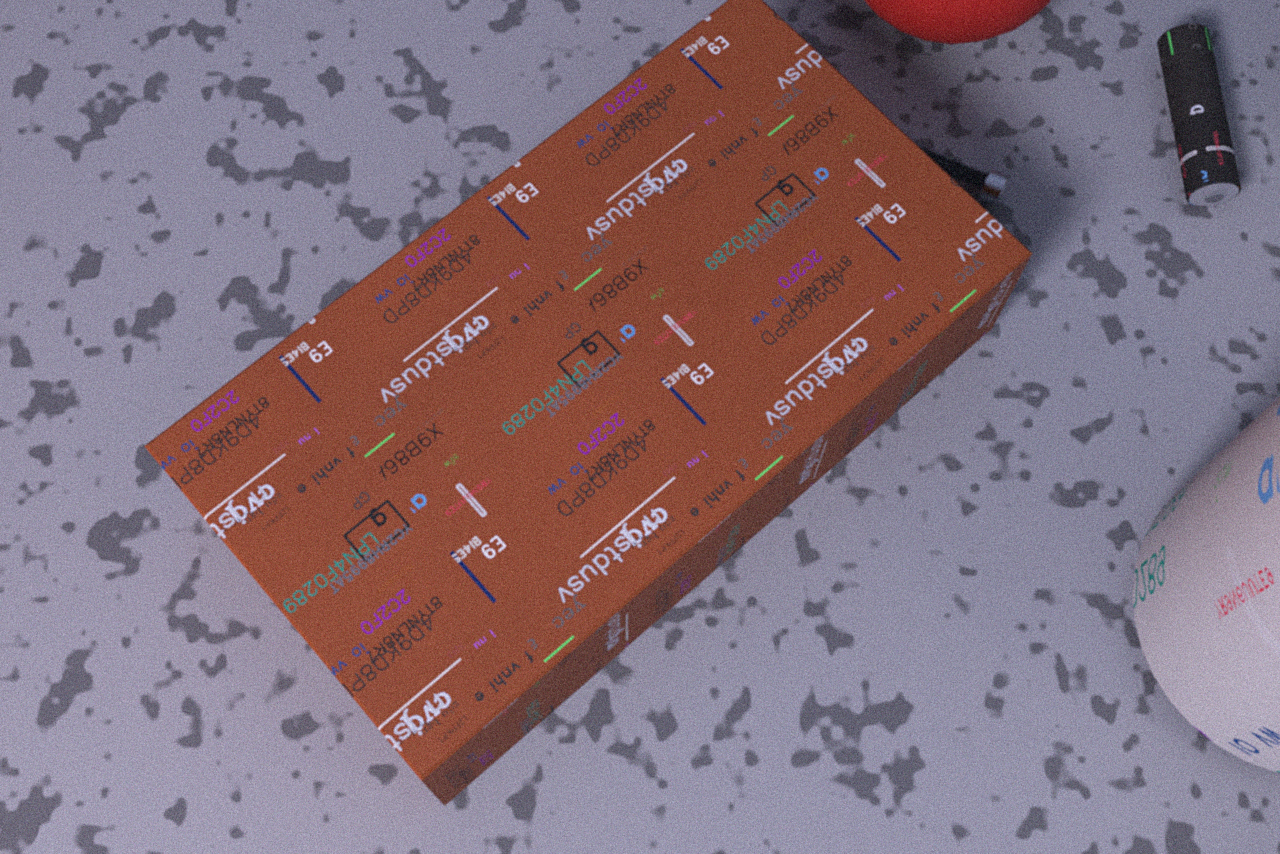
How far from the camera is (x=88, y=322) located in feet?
1.405

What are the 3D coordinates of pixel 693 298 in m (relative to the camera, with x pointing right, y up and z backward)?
(0.013, 0.030, -0.380)

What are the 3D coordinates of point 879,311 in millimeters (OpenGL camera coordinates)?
(57, 27, -379)

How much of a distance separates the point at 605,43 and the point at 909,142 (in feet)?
0.352

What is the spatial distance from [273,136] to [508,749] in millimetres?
184

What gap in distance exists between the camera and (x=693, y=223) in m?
0.386

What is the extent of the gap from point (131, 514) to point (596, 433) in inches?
5.08

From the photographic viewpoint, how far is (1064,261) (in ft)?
1.431

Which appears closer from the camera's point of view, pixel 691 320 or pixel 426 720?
pixel 426 720

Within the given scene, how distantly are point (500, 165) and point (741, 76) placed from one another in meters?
0.079

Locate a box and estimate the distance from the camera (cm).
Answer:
[591, 385], 37.2 cm

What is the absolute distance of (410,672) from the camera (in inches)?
13.75

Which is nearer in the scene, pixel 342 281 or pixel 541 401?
pixel 541 401

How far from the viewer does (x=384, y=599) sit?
355 millimetres

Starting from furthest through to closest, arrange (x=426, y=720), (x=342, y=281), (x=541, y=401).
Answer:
(x=342, y=281), (x=541, y=401), (x=426, y=720)

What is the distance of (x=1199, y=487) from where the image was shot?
0.365 m

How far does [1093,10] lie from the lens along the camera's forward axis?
463mm

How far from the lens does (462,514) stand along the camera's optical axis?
0.361 m
